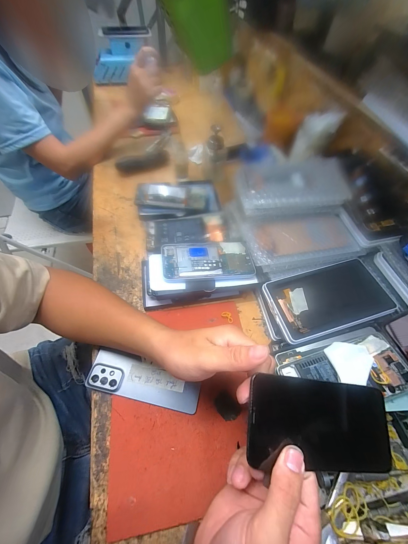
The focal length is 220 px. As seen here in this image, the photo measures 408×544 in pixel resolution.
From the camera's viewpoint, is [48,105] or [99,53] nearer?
[48,105]

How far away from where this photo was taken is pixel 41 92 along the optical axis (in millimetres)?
537

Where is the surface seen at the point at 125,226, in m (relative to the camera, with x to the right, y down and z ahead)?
(-0.166, -0.096, 0.468)

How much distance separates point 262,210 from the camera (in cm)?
35.9

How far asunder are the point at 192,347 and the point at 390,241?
0.36 metres

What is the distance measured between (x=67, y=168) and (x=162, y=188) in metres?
0.27

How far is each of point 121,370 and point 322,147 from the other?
591mm

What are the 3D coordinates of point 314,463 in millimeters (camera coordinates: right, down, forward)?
(98, 170, 198)

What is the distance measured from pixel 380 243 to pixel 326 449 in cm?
31.0

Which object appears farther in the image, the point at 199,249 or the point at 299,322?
the point at 199,249

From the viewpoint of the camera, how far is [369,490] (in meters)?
0.26

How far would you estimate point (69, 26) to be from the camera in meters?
0.59

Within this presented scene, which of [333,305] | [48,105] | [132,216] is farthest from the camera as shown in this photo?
[48,105]

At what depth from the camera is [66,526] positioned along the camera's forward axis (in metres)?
0.33

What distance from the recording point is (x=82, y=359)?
41.2cm

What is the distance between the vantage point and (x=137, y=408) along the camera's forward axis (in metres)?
0.29

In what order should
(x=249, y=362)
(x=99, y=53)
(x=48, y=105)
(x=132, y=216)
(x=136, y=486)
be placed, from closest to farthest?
1. (x=249, y=362)
2. (x=136, y=486)
3. (x=132, y=216)
4. (x=48, y=105)
5. (x=99, y=53)

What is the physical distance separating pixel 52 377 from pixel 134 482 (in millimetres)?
253

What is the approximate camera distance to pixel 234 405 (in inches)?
11.86

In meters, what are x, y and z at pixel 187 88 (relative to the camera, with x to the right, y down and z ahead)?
(-0.059, -0.648, 0.782)

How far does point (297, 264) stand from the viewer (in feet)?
1.16

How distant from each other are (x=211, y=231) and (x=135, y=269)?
0.16 m
